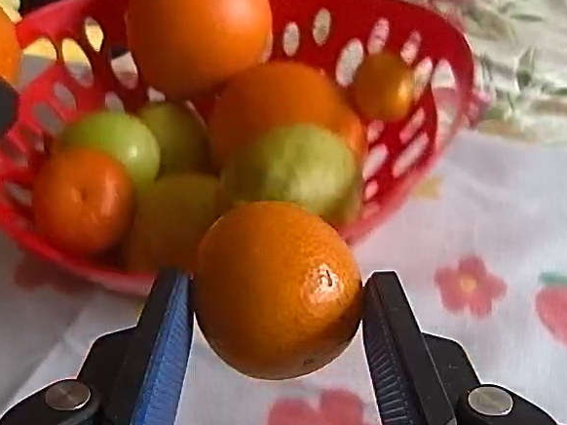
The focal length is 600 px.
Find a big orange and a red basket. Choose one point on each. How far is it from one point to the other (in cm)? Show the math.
Big orange: pixel (278, 285), depth ≈ 10.8 cm
Red basket: pixel (326, 29), depth ≈ 35.6 cm
Gap across the image ≈ 9.2 cm
Depth gap = 35.6 - 10.8 = 24.8 cm
Distance = √(gap across the image² + depth gap²) = √(9.2² + 24.8²) = 26.5 cm
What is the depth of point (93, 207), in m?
0.24
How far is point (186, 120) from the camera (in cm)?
33.3
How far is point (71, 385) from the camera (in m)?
0.08
